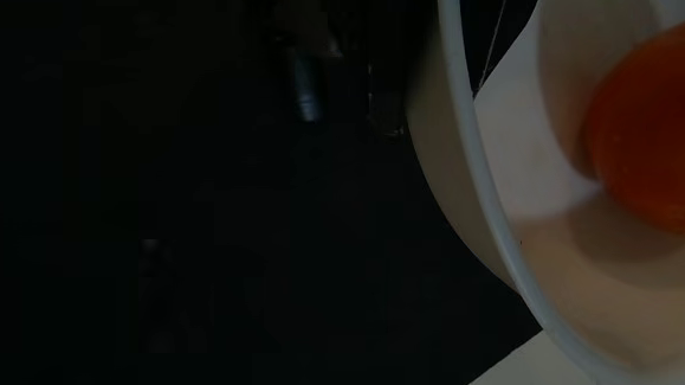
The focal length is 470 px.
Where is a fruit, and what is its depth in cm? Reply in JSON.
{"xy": [674, 135], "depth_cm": 11.0}
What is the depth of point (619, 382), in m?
0.09
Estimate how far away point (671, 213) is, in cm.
11.6
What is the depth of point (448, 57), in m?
0.06
